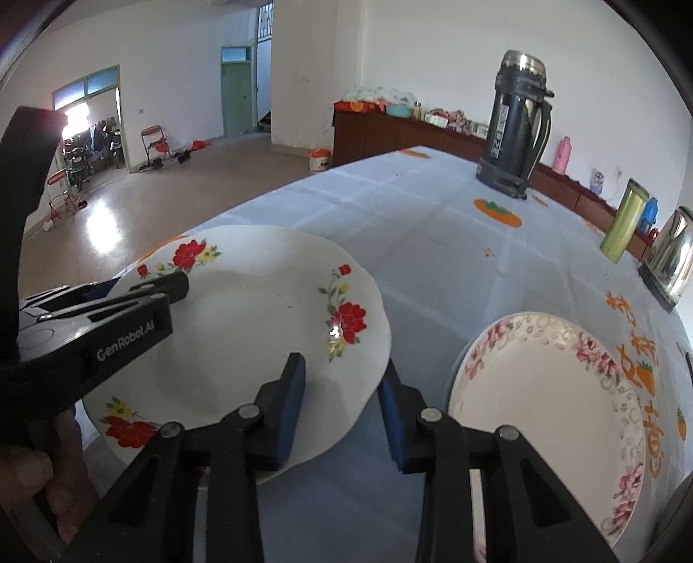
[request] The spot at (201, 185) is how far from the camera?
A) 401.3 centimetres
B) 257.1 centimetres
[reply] B
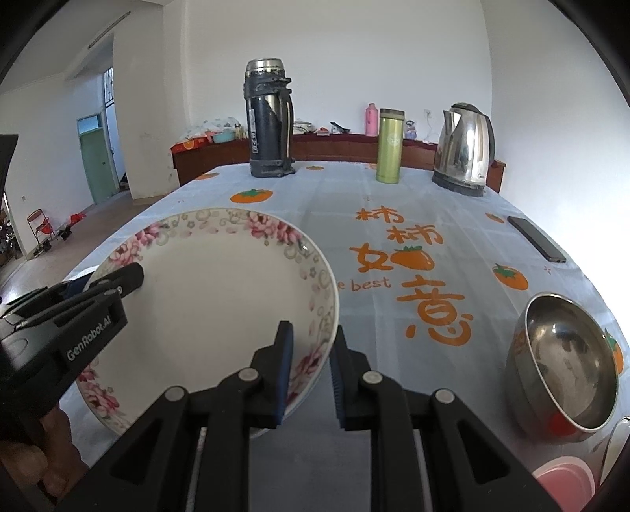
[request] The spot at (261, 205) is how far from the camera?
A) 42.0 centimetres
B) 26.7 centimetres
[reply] A
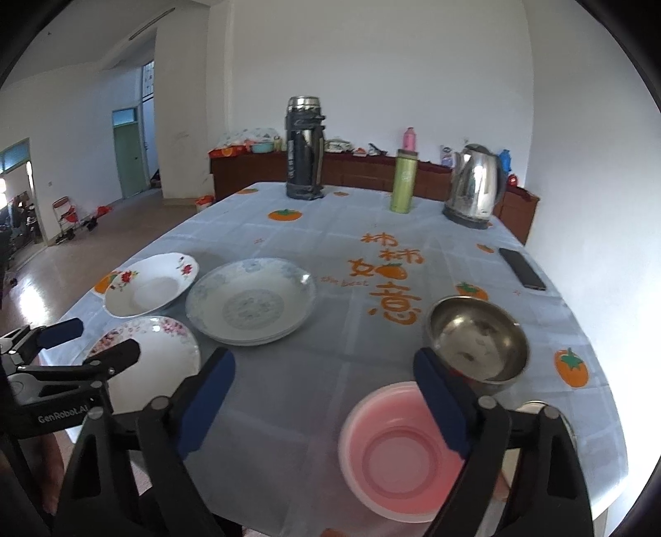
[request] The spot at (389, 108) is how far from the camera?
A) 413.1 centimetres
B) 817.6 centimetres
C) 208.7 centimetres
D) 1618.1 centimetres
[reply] C
